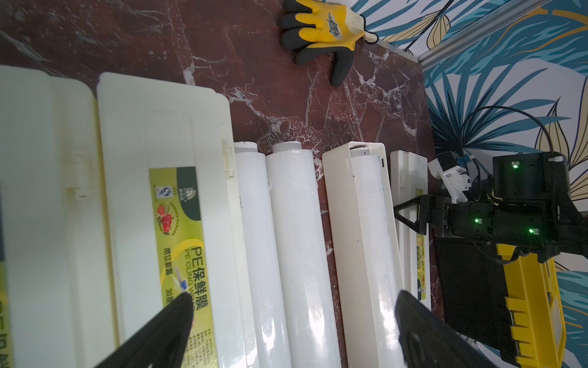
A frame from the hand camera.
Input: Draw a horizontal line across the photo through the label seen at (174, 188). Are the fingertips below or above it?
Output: below
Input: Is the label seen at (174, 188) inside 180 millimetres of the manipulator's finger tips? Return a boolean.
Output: true
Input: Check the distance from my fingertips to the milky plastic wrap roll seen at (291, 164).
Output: approximately 165 millimetres
